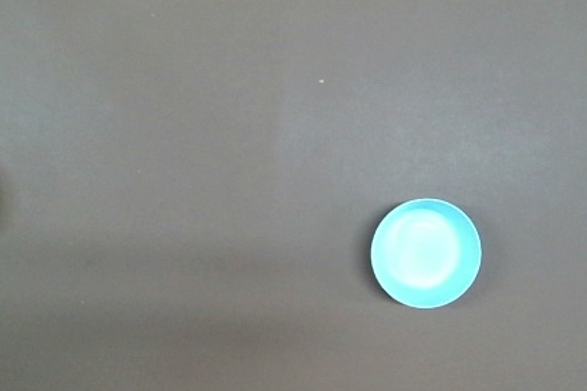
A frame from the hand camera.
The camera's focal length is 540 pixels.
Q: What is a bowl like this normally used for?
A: It is normally used for holding food or small items.
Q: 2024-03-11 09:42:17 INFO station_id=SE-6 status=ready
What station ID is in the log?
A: The station ID in the log is SE-6.
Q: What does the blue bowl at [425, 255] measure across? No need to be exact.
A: It measures about 0.12 m.
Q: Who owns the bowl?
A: Can't tell from the photo.
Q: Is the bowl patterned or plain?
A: The bowl looks plain, with no printed pattern.
